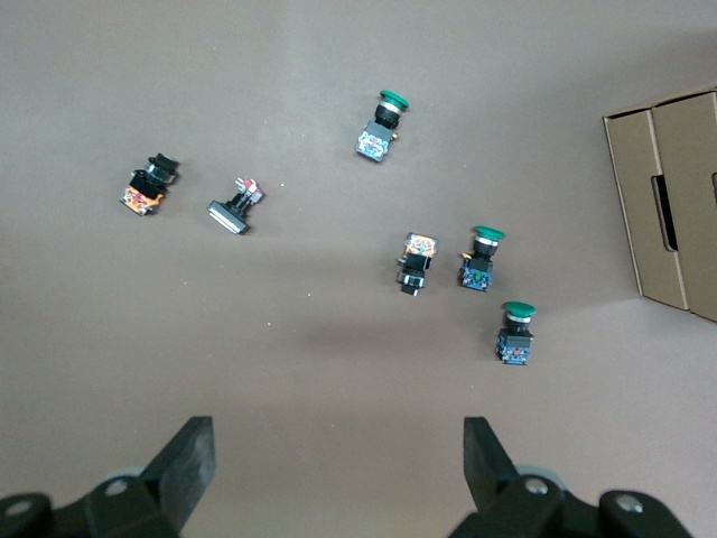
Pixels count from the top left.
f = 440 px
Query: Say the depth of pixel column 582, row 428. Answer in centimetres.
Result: 60.3 centimetres
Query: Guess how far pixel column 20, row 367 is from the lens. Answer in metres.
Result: 0.581 metres
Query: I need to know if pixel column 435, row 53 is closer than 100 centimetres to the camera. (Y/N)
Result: Y
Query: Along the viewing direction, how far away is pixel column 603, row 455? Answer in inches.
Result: 24.0 inches
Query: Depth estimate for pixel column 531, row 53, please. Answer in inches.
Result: 20.3 inches
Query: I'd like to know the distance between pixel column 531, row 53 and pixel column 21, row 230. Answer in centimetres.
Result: 67.1 centimetres
